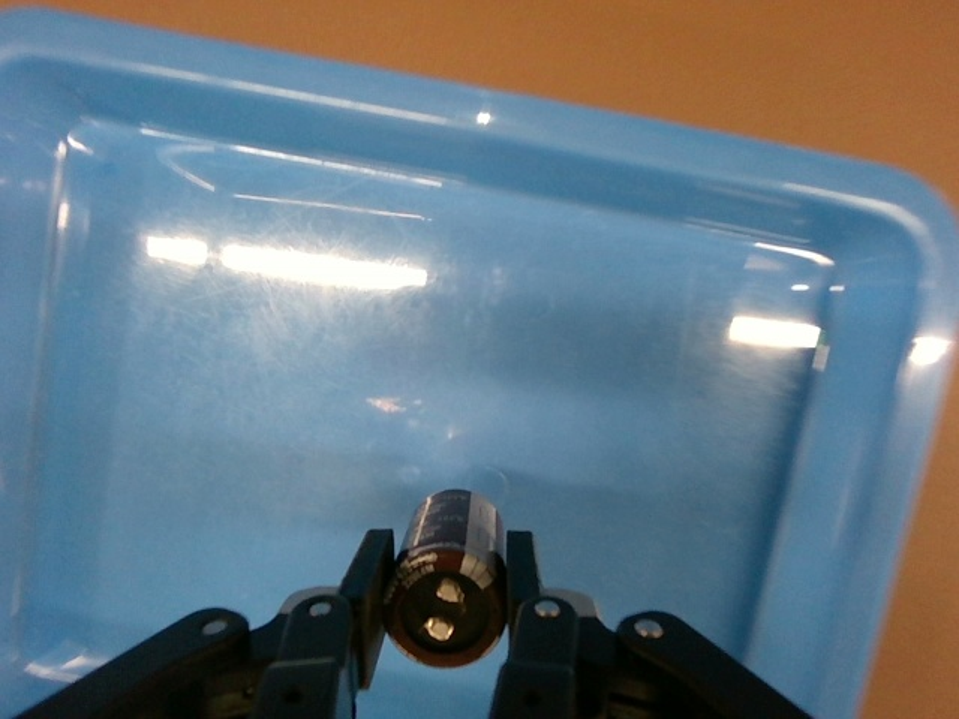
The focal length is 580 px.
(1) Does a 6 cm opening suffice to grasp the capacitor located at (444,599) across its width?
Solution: yes
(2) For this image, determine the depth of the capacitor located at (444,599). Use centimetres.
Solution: 13 cm
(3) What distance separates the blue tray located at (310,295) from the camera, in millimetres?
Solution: 209 mm
